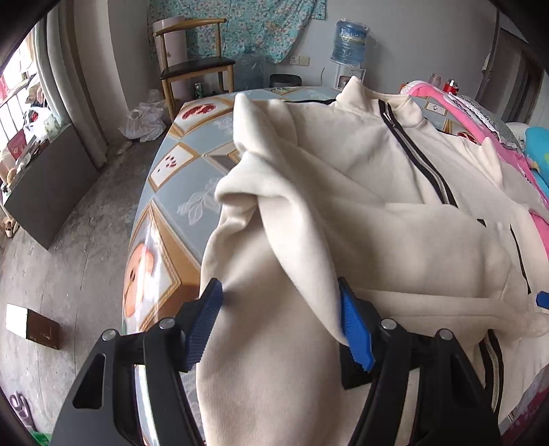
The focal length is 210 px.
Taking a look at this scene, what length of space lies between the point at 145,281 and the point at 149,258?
21 millimetres

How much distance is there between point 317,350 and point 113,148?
1.658 m

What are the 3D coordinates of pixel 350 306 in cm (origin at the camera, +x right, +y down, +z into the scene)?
(3.6, 3.6, 9.0)

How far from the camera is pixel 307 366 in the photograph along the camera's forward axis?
0.327 ft

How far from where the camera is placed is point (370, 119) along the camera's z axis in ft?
0.916

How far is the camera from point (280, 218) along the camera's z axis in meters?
0.124

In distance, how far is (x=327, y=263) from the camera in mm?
108

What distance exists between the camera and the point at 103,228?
2.386 feet

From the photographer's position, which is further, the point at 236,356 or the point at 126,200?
the point at 126,200

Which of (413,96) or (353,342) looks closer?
(353,342)

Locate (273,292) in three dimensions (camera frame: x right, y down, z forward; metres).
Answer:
(0.000, 0.037, 0.124)

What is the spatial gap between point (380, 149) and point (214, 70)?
105.8 centimetres

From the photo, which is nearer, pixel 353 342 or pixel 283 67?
pixel 353 342

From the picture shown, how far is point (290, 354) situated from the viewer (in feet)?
0.340

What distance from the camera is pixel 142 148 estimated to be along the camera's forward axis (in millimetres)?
1054

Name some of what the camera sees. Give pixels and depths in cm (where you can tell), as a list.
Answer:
- dispenser [349, 41]
- small box [30, 325]
- pink blanket [470, 123]
- cream jacket [360, 191]: 17.1 cm
- wooden chair [195, 65]: 81.7 cm
- patterned bed cover [178, 178]: 20.5 cm

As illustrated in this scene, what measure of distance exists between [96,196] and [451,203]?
4.442 ft

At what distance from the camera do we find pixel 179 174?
0.210 m
